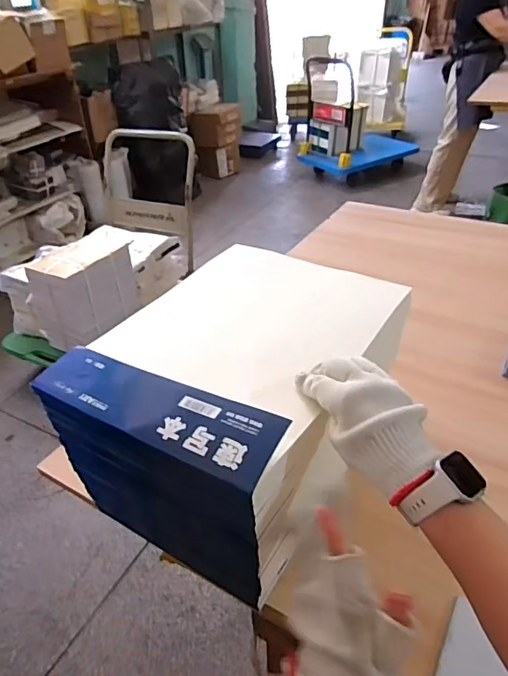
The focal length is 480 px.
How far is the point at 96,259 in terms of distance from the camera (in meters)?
1.77

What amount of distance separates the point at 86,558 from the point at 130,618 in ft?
0.83

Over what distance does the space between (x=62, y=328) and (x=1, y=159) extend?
3.817ft

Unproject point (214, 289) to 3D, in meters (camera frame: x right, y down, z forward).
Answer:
(-0.052, -0.056, 0.615)

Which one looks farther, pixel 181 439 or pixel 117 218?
pixel 117 218

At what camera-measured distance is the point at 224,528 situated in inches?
16.41

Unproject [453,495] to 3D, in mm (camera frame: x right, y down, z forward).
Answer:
(143, 116, 346)

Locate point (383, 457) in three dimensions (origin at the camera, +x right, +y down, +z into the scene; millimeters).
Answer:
(100, 96, 373)

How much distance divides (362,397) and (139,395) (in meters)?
0.20

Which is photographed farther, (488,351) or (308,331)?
(488,351)

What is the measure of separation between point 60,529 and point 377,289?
128.2cm

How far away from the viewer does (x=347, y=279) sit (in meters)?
0.63

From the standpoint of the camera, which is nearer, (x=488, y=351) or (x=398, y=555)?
(x=398, y=555)

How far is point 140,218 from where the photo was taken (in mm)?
2226

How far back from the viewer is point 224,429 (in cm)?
38.9

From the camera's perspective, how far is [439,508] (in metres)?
0.35

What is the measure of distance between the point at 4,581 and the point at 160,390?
1.22 metres

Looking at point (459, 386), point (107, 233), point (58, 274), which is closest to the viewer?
point (459, 386)

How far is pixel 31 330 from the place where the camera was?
1931 millimetres

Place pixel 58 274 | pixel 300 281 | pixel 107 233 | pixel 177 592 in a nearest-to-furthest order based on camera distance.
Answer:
pixel 300 281 → pixel 177 592 → pixel 58 274 → pixel 107 233

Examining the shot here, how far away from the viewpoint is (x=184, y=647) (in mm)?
1131

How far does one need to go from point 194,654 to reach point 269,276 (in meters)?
1.02

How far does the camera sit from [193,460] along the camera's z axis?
37.8 centimetres
